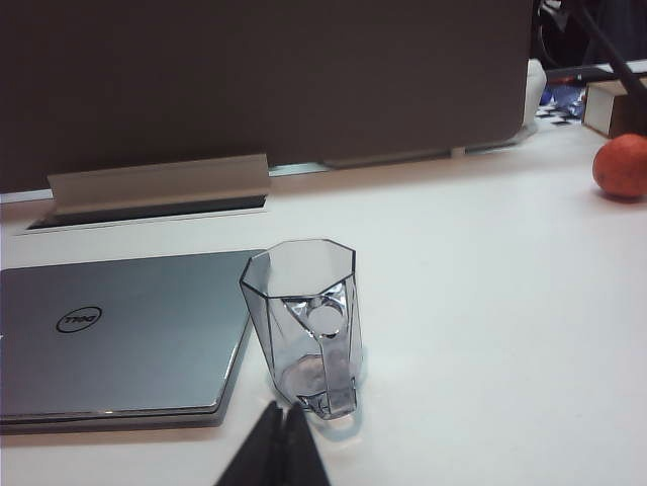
The silver laptop @ (124, 343) lies to the gripper's left.
The remaining forward travel before the fingers are even with the silver laptop @ (124, 343) is 224 mm.
